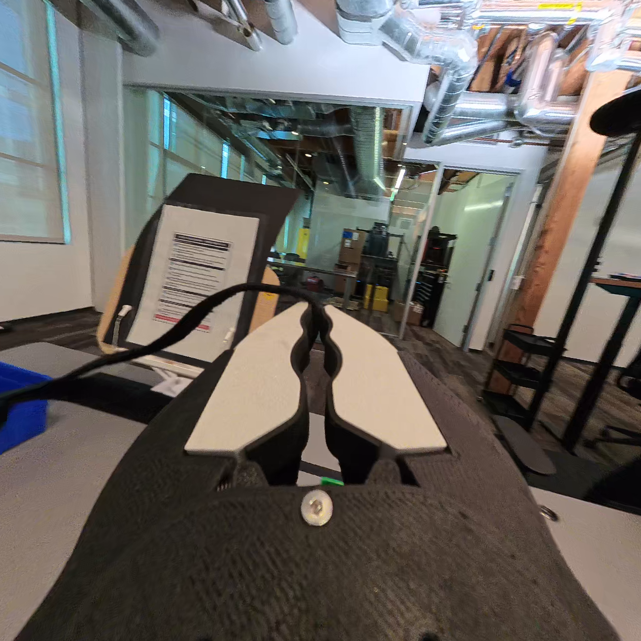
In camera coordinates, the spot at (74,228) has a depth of 9.3 feet.
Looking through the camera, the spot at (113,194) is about 9.3 feet away.
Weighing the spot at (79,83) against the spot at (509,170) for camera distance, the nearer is the spot at (79,83).
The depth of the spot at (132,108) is 9.4 feet.
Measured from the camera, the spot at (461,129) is 9.5 feet away.
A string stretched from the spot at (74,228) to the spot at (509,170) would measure 16.5 feet.
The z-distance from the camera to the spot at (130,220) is 10.3 feet.
